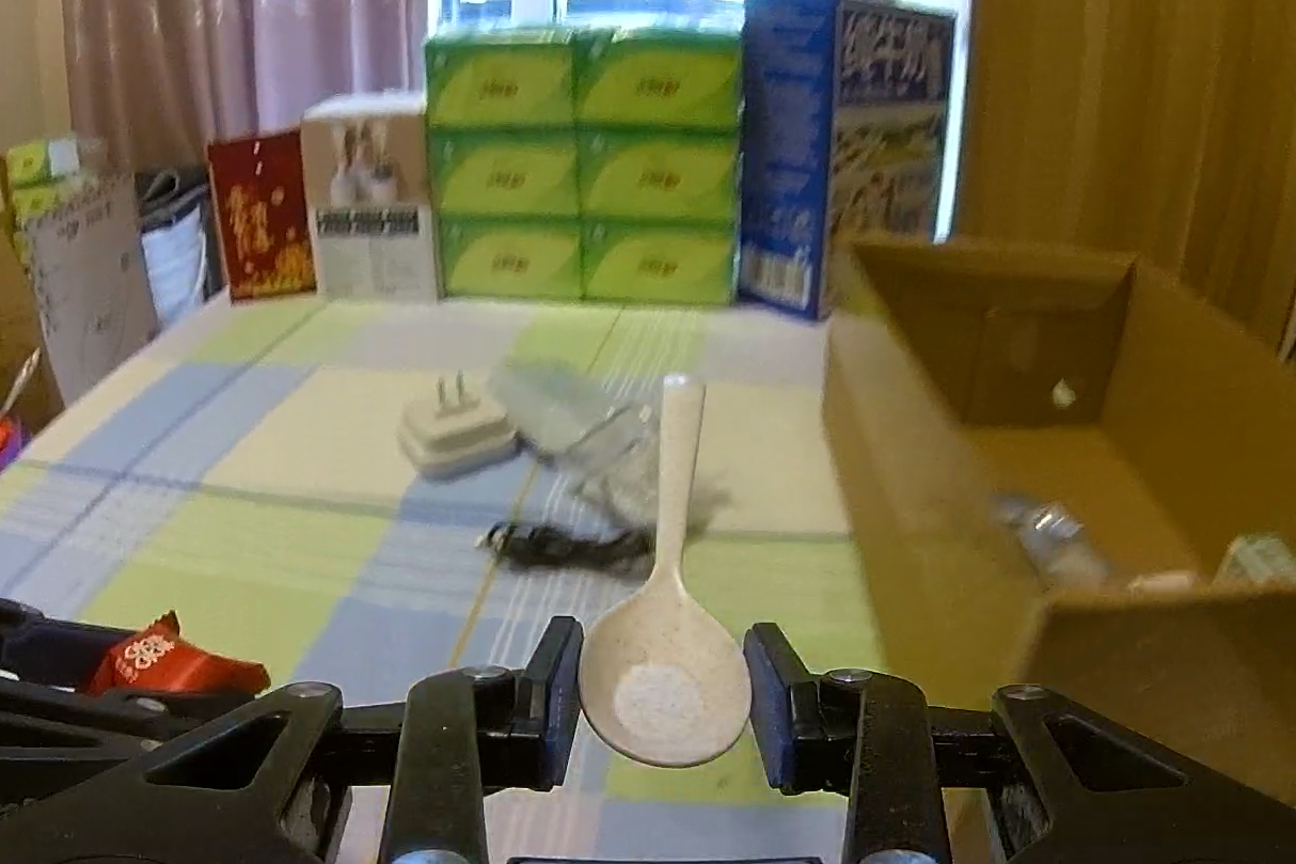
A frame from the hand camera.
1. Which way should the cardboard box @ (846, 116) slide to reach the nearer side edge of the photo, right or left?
right
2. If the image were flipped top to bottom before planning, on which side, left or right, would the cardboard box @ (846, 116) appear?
right
